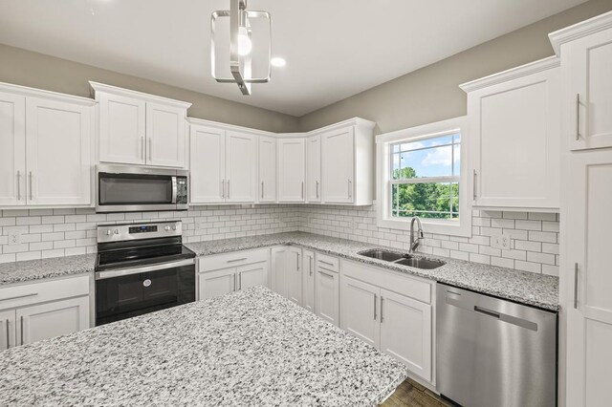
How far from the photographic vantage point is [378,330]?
7.96 ft

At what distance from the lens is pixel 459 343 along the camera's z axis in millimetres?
1867

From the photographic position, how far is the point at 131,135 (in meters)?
2.58

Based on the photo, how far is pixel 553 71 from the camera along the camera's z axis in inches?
66.7

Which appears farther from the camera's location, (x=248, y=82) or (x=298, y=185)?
(x=298, y=185)

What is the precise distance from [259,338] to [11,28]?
2.96 meters

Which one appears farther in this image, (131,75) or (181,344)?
(131,75)

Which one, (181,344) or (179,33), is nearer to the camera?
(181,344)

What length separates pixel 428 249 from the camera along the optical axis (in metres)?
2.66

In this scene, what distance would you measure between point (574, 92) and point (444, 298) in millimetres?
1414

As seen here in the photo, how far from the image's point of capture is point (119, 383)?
0.77m

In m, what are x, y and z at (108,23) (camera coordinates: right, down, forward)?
(-1.46, -1.33, 2.02)

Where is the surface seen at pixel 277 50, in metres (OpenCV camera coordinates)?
(-0.25, -1.35, 2.40)

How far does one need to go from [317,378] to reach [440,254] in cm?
216

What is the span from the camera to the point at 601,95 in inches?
52.1

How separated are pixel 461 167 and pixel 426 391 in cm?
186

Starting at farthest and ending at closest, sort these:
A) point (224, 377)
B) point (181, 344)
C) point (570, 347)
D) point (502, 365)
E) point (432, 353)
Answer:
point (432, 353) > point (502, 365) > point (570, 347) > point (181, 344) > point (224, 377)

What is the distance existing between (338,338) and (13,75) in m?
3.34

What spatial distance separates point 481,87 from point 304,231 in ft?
9.56

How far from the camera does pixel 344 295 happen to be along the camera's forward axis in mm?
2744

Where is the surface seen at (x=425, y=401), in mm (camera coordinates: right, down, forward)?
(886, 1476, 2029)

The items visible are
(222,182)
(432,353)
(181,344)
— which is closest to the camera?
(181,344)

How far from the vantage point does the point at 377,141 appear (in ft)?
10.3
